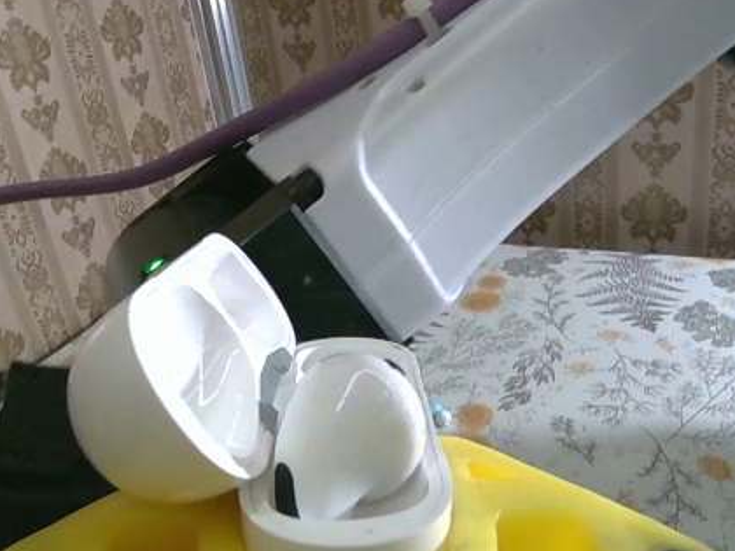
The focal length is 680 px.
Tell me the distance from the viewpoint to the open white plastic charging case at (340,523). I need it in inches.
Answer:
2.5 inches
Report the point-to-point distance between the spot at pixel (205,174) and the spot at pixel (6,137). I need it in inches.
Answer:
21.9 inches
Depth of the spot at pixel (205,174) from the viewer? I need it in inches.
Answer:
7.8 inches
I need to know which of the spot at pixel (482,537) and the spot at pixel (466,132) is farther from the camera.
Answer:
the spot at pixel (466,132)
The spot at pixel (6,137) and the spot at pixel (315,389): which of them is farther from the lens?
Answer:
the spot at pixel (6,137)
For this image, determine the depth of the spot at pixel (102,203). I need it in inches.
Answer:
30.2 inches
